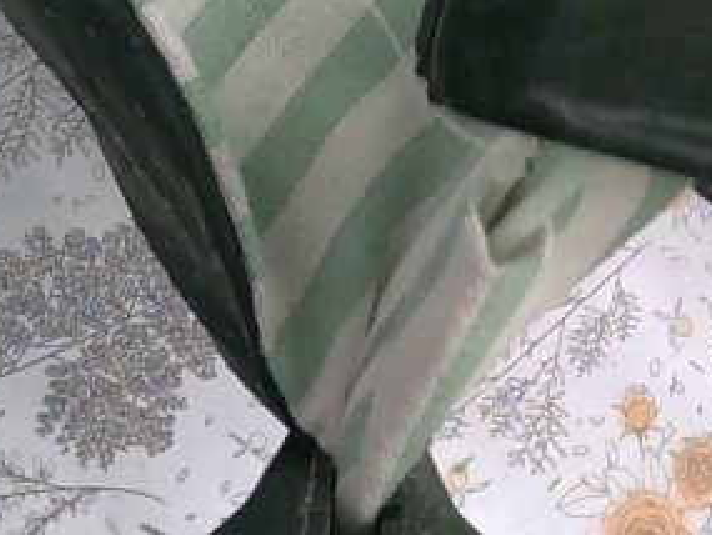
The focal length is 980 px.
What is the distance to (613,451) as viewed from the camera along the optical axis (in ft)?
1.309

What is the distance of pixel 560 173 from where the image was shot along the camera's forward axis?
0.390 feet

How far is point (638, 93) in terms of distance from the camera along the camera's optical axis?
0.275 feet

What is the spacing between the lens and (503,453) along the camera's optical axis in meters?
0.382

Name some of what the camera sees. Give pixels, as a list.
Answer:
- striped fabric (316,43)

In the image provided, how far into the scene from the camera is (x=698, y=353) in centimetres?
42.8

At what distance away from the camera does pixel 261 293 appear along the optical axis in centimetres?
13.8

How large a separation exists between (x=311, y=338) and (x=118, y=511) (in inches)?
8.59

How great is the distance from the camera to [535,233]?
4.71 inches

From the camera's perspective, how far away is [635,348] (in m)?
0.418

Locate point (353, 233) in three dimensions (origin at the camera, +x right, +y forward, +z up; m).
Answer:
(0.000, 0.142, 0.005)

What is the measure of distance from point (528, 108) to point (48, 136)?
0.306 m

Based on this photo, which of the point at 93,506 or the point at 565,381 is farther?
the point at 565,381

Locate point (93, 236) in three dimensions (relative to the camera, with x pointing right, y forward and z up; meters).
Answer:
(-0.095, 0.355, 0.011)

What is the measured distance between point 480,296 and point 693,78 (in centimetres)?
4.4

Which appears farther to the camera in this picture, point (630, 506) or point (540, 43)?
point (630, 506)

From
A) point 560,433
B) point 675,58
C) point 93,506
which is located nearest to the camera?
point 675,58

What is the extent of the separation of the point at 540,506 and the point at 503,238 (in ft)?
0.926
